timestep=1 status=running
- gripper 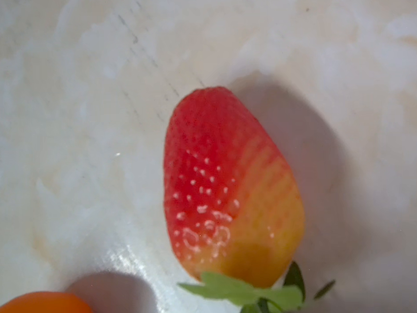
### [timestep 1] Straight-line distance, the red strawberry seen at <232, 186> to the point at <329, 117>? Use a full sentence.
The 3D distance between the red strawberry seen at <232, 186> and the point at <329, 117> comes to 4.3 centimeters.

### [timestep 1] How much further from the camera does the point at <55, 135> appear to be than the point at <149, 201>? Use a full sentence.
Relative to the point at <149, 201>, the point at <55, 135> is further back by 2.4 centimeters.

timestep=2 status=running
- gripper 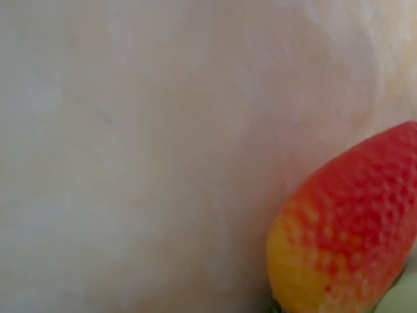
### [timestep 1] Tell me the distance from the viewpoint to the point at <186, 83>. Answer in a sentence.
The camera's distance to the point at <186, 83> comes out to 12.2 centimeters.

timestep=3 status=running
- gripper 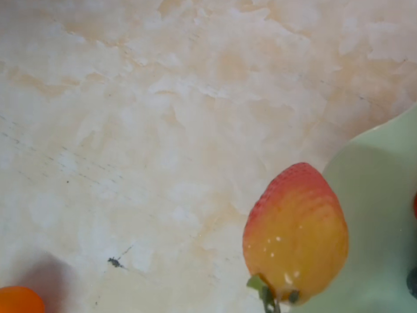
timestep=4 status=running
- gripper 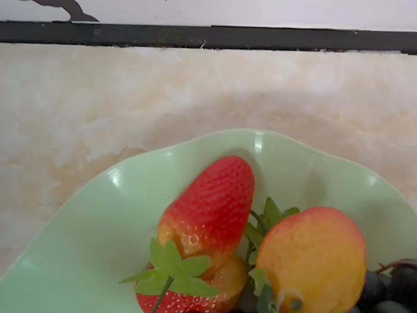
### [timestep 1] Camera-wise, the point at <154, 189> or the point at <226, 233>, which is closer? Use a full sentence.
Of the point at <154, 189> and the point at <226, 233>, the camera is closer to the point at <226, 233>.

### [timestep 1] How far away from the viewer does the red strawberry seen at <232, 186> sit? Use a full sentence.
The red strawberry seen at <232, 186> sits 8.0 centimeters from the camera.

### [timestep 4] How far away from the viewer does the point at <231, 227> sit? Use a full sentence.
The point at <231, 227> lies at roughly 14.3 centimeters from the camera.

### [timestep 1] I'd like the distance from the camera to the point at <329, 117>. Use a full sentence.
In camera coordinates, the point at <329, 117> has a depth of 9.6 centimeters.

